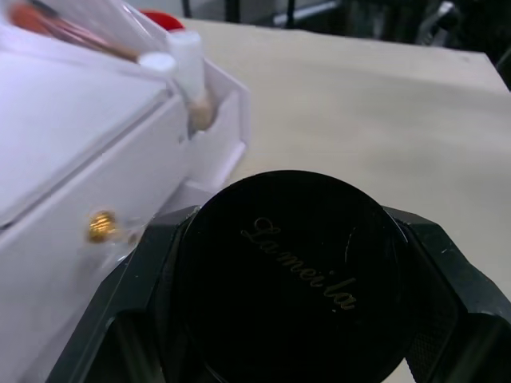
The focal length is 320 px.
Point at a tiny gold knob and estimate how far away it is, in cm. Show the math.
Position in the image: (101, 225)
Edge pixels: (102, 211), (102, 242)
Apparent size = 242 - 211 = 31 px
Physical size ≈ 1.2 cm
Distance = focal length * physical size / apparent size = 320 * 1.2 / 31 = 12.4 cm
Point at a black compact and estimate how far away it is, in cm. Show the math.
Position in the image: (295, 281)
Edge pixels: (108, 276), (485, 276)
Apparent size = 485 - 108 = 377 px
Physical size ≈ 7.4 cm
Distance = focal length * physical size / apparent size = 320 * 7.4 / 377 = 6.3 cm
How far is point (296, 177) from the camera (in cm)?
8.0
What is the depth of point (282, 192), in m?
0.077
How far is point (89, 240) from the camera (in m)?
0.122
